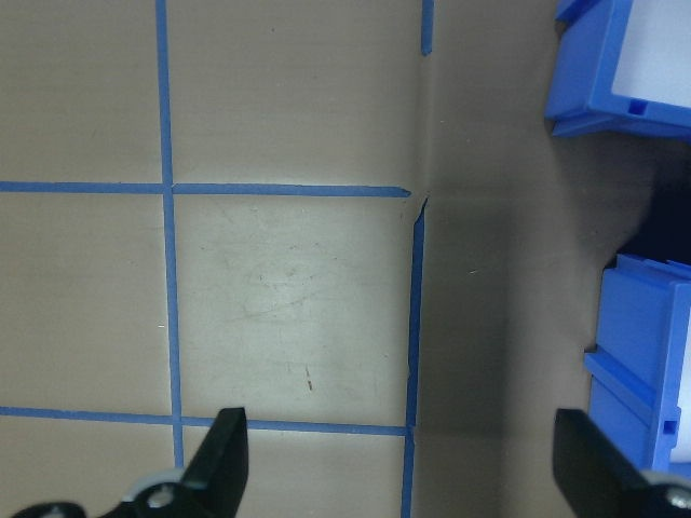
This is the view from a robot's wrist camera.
From where this photo was taken, how far away is pixel <445, 362>? (Unit: centimetres) Digits only.
=> 48.3
Where in the image do you see any box, and how far from the camera (in centimetres)?
=> <605, 66>, 31.9cm
What's the camera depth reading for pixel <26, 271>? (Unit: centimetres) Digits only.
=> 49.9
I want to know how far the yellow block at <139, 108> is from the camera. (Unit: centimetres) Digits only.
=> Not in this picture
